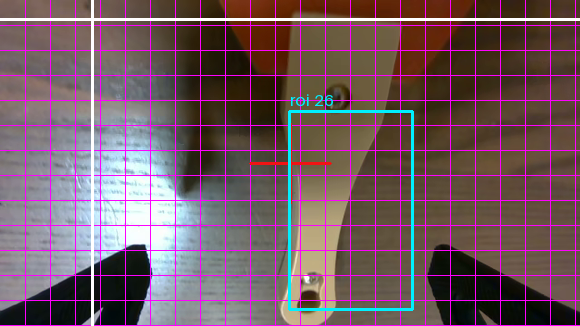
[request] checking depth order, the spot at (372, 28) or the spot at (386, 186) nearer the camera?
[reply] The spot at (372, 28).
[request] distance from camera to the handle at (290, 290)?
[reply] Roughly 124 mm.
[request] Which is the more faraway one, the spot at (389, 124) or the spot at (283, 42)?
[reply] The spot at (389, 124).
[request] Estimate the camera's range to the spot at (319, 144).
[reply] Roughly 100 mm.
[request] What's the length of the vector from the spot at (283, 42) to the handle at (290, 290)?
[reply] Roughly 97 mm.
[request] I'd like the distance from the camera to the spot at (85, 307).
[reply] Roughly 68 mm.
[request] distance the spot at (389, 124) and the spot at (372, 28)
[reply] Roughly 42 mm.
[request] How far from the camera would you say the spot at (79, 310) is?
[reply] Roughly 66 mm.
